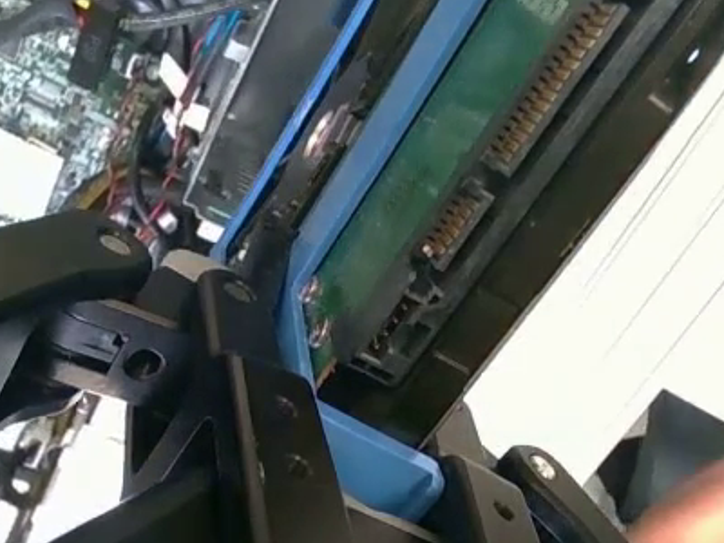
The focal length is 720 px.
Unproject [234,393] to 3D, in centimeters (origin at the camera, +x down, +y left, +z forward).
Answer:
(1.5, 1.6, 8.9)

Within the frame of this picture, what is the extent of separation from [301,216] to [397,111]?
0.111 ft

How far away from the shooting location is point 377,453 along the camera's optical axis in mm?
107

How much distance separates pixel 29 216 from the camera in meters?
0.405

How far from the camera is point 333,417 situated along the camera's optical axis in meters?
0.106

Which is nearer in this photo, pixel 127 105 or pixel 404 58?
pixel 404 58

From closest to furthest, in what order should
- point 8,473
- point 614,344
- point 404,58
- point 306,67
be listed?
point 404,58 → point 306,67 → point 8,473 → point 614,344

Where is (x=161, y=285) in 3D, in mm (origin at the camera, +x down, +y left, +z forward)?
(2, 34, 118)

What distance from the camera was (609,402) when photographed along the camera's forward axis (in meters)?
0.580

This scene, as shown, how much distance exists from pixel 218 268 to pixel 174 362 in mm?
26

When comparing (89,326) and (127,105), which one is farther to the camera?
(127,105)

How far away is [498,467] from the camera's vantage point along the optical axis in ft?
0.407

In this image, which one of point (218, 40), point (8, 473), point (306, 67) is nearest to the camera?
point (306, 67)

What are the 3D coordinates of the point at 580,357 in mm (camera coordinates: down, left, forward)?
(65, -162, 552)

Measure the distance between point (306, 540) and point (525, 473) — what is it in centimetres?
5.8

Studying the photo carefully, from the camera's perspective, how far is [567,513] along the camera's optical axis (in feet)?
0.370

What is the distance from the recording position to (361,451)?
0.106m

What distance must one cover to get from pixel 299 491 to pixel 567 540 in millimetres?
53

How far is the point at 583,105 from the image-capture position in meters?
0.109

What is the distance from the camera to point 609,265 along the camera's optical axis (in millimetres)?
521

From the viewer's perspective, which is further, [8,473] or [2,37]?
[8,473]

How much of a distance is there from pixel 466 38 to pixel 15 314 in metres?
0.090

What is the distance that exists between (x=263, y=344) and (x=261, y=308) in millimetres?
11
